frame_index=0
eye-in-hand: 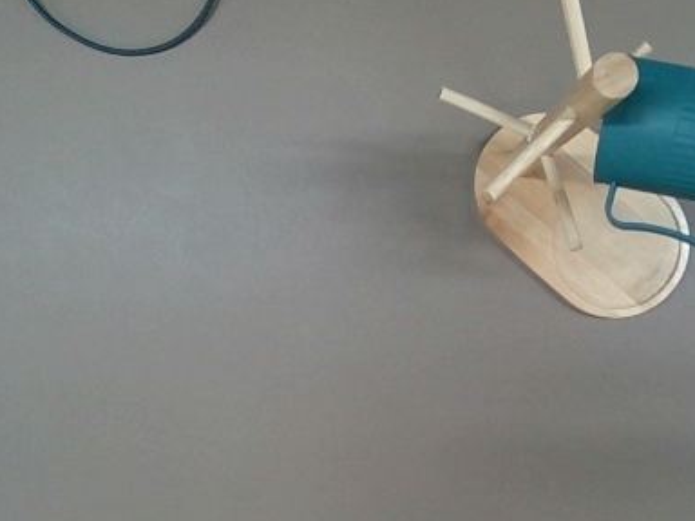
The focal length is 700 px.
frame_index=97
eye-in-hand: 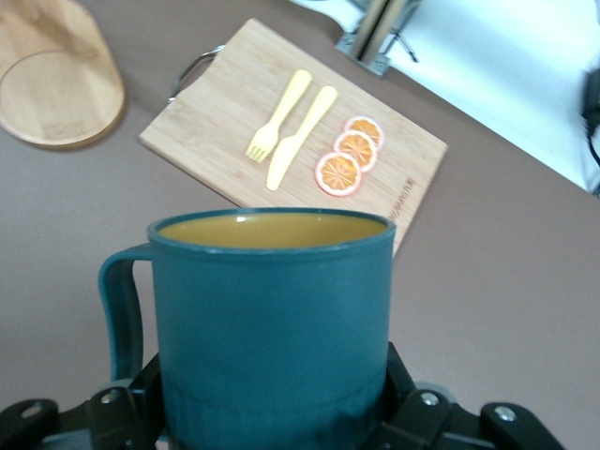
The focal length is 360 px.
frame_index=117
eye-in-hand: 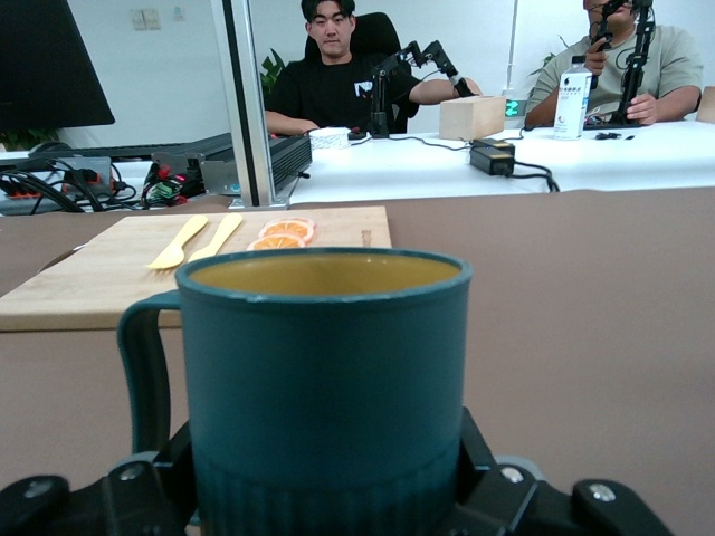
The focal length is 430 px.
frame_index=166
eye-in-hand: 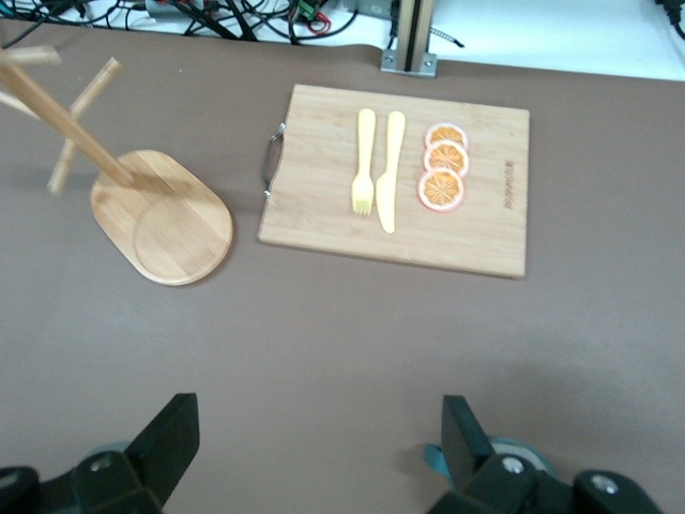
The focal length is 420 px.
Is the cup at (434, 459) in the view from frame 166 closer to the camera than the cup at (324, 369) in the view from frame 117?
No.
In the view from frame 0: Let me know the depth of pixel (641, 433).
Around 63.4 cm.
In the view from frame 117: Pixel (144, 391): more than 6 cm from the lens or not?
Yes.
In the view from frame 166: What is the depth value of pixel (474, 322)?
Around 49.5 cm.
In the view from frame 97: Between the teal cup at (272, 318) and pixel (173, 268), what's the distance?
Around 3.1 cm.
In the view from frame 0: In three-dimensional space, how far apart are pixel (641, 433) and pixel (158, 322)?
Around 46.7 cm.
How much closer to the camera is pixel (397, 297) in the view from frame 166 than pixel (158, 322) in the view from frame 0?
16.0 cm.
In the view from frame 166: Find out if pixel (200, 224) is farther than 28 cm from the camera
Yes.
